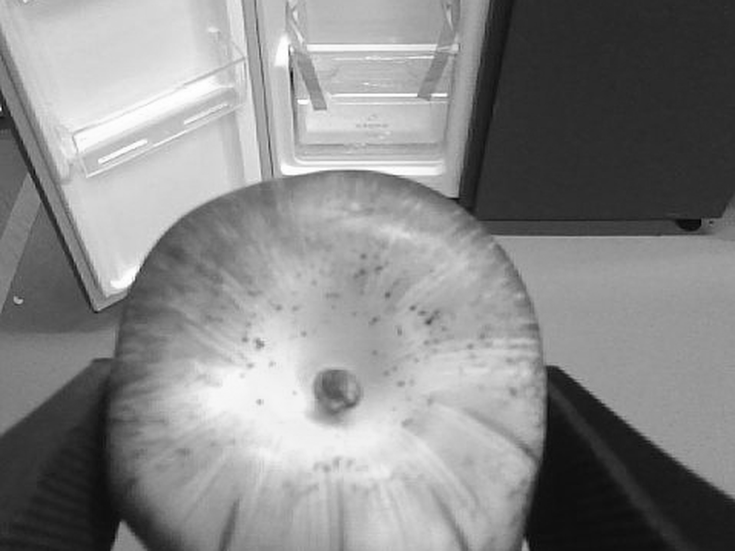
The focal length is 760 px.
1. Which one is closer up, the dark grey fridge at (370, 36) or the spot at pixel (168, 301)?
The spot at pixel (168, 301).
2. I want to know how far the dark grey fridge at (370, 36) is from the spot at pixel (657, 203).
Approx. 621 millimeters.
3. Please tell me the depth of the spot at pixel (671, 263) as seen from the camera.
Approx. 1460 millimeters.
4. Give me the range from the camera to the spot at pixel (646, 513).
Approx. 83 millimeters.
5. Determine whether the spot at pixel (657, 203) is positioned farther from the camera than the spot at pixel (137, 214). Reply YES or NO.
YES.
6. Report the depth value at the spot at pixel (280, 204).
Approx. 116 millimeters.
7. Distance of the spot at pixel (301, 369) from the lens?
Approx. 108 millimeters.
